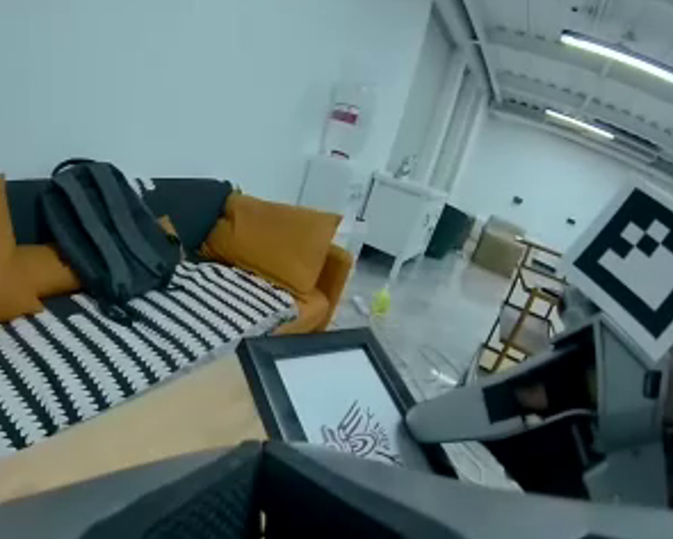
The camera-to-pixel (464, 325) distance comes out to 2.77 m.
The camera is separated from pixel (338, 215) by 1.42 m.
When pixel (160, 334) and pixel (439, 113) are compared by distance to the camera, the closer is pixel (160, 334).
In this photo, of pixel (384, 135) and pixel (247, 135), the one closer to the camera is pixel (247, 135).
